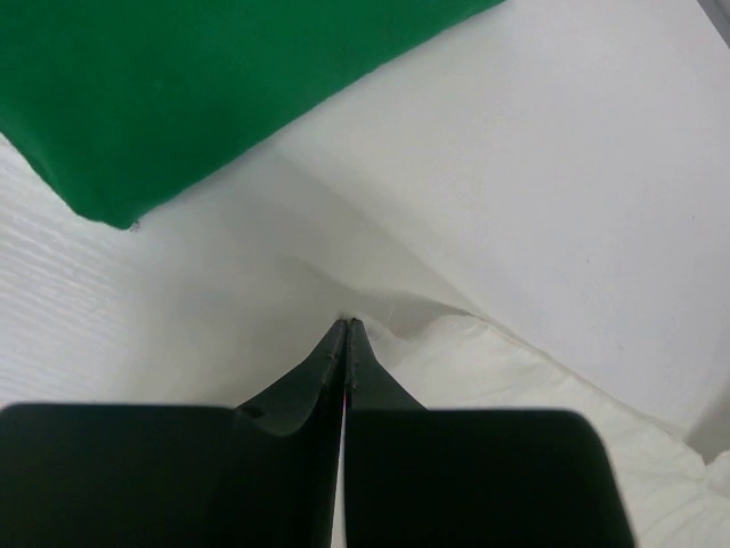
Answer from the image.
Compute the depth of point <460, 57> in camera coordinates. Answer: approximately 22.7 centimeters
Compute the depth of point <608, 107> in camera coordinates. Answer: approximately 27.0 centimeters
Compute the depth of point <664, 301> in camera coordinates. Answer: approximately 32.8 centimeters
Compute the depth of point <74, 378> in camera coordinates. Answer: approximately 18.8 centimeters
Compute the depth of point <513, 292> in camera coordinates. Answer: approximately 27.1 centimeters
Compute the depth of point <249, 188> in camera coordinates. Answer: approximately 20.1 centimeters
